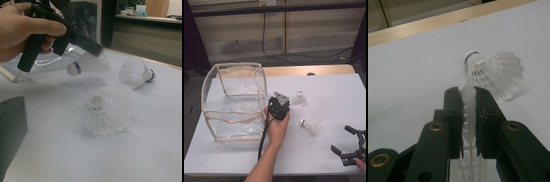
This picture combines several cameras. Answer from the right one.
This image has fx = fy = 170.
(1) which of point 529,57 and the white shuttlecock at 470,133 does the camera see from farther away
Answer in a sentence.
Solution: Between the white shuttlecock at 470,133 and point 529,57, the one that lies farther from the camera is point 529,57.
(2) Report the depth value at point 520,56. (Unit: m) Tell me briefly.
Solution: Looking through the camera, point 520,56 is about 0.249 meters away.
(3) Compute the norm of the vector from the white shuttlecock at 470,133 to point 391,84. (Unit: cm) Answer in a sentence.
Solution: The direct distance between the white shuttlecock at 470,133 and point 391,84 works out to 15.6 centimeters.
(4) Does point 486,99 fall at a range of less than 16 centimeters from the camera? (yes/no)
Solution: yes
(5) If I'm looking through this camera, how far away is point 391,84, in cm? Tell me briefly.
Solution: Along the camera's viewing axis, point 391,84 is 21.3 centimeters out.
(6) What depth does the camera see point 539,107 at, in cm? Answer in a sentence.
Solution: From where the picture was taken, point 539,107 is about 18.6 centimeters away.
